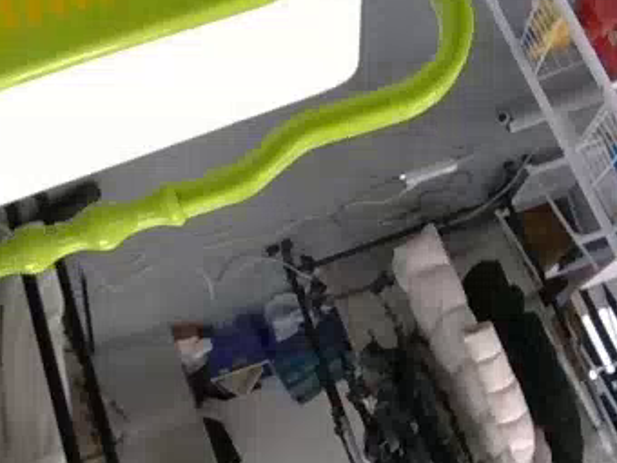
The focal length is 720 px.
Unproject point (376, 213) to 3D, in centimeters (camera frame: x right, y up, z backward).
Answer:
(31.9, 8.1, -345.7)

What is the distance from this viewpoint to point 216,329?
4233 mm

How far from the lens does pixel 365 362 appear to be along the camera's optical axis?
3030 millimetres

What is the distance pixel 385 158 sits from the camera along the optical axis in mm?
2958

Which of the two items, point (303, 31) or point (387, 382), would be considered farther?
point (387, 382)

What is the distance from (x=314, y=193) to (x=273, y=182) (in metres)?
0.276

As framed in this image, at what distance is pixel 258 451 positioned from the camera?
15.676ft

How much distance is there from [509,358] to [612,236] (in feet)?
6.166

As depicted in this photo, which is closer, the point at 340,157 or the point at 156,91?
the point at 156,91

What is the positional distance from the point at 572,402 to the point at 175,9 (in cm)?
309.3

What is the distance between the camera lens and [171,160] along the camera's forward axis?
2417 millimetres

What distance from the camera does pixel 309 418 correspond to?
15.811 ft

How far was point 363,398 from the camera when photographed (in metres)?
3.261

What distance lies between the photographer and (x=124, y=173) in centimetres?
237.1

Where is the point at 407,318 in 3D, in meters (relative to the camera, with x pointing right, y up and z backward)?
(0.474, -0.426, -3.473)

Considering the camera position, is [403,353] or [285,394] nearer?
[403,353]

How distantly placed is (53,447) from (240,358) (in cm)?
220.3

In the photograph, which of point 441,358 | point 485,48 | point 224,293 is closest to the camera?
point 485,48

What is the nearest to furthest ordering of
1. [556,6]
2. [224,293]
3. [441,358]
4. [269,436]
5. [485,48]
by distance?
[556,6]
[485,48]
[441,358]
[224,293]
[269,436]

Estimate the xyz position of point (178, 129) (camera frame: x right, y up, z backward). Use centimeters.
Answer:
(-15.5, 12.0, -84.9)

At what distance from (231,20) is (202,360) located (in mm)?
3643

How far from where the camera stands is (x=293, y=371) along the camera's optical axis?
13.778 ft

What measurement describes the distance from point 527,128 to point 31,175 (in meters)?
2.435
